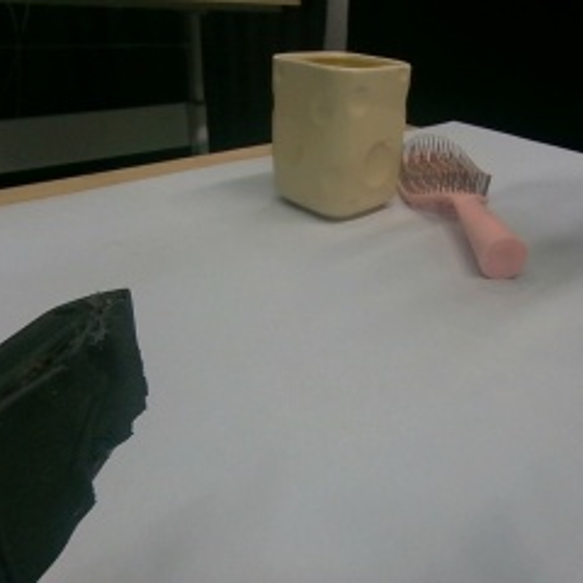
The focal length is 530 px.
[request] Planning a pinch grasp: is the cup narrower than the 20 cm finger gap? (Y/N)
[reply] Y
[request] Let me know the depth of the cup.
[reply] 36.4 cm
